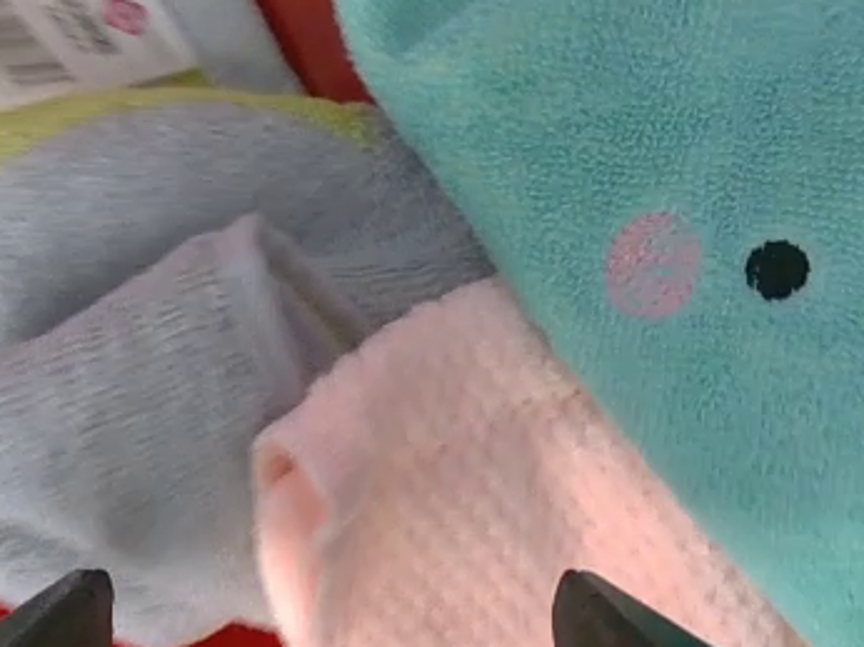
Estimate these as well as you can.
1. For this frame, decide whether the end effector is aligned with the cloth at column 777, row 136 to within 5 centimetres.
no
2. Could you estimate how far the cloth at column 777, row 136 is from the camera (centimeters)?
13.5
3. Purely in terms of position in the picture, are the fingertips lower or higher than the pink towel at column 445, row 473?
lower
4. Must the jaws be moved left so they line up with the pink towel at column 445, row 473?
no
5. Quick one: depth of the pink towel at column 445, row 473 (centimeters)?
15.4
